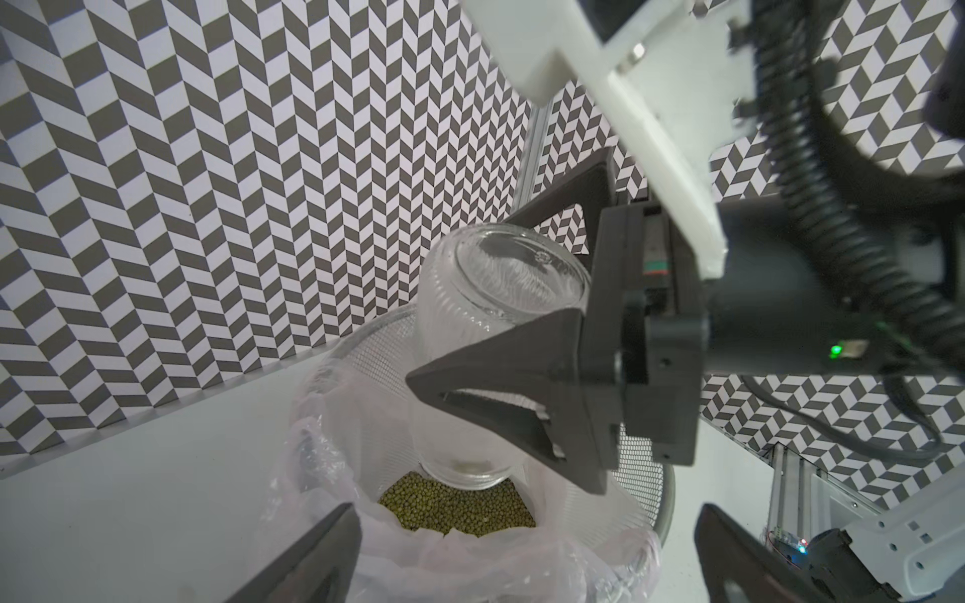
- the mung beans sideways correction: Left: 4.9cm
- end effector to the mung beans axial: 17.3cm
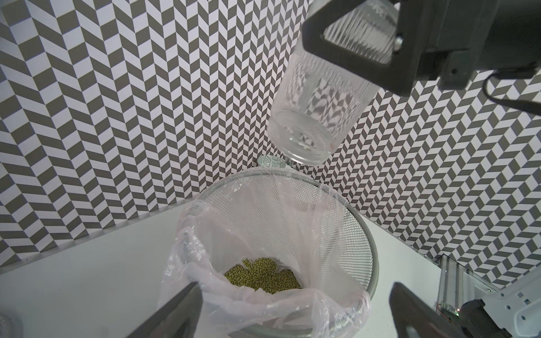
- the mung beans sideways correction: Left: 4.4cm
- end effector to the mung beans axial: 19.8cm
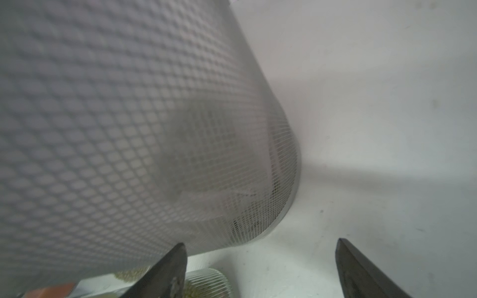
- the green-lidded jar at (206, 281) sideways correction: Left: 5.4cm
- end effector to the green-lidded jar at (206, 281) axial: 5.0cm
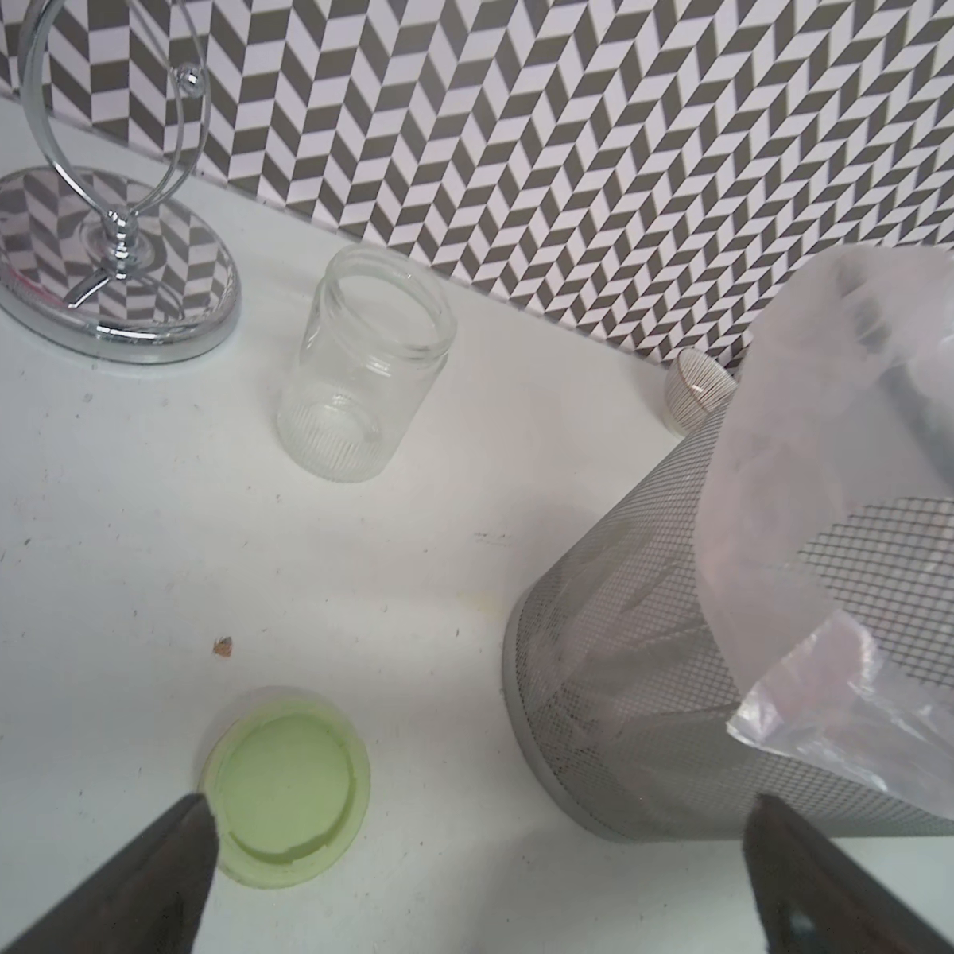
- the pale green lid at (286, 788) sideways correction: Left: 8.0cm
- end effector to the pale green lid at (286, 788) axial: 11.6cm
